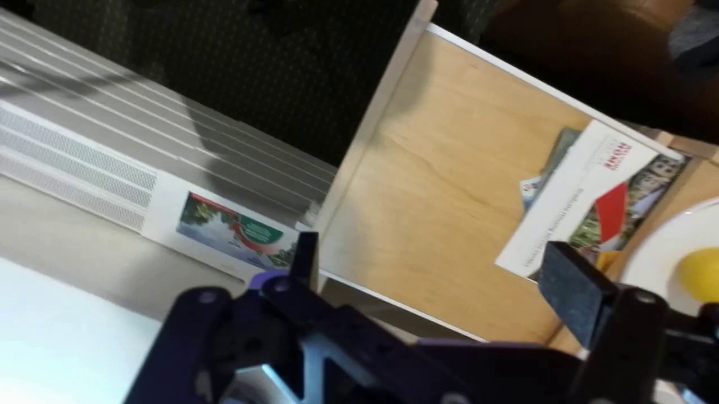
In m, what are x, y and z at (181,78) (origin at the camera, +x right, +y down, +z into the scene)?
(-0.517, -0.363, 1.187)

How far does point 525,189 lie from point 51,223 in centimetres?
67.4

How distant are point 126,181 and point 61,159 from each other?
0.343 ft

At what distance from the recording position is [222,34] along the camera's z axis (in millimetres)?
1142

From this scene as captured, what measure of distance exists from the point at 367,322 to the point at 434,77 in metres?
0.420

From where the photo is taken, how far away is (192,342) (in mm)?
90

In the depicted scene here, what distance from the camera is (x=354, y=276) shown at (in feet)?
1.834

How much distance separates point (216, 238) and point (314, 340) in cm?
63.7

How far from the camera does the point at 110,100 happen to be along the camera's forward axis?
2.659 feet

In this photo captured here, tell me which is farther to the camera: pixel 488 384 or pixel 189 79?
pixel 189 79

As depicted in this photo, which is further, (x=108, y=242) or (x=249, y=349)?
(x=108, y=242)

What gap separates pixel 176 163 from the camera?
698 millimetres

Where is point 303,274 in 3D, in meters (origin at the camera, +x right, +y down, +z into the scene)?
(-0.017, 0.021, 0.126)

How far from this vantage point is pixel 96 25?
114.4 cm

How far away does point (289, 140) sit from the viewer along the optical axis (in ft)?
4.089

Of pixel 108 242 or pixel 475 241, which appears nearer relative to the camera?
pixel 475 241

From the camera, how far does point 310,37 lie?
114.0 cm

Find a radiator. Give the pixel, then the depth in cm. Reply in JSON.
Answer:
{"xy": [141, 151], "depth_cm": 68.1}
